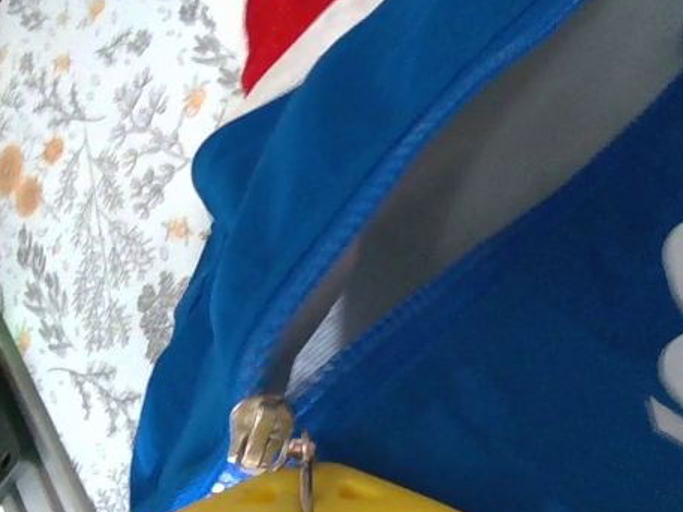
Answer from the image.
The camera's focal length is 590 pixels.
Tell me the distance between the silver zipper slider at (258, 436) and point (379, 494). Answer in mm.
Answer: approximately 22mm
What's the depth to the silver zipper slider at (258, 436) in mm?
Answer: approximately 89mm
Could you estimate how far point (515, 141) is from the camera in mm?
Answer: approximately 210mm
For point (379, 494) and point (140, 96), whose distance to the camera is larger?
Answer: point (140, 96)
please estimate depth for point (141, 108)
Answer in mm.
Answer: approximately 363mm
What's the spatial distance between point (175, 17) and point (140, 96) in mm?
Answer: approximately 54mm
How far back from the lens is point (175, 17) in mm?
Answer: approximately 363mm
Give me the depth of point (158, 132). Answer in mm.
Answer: approximately 352mm
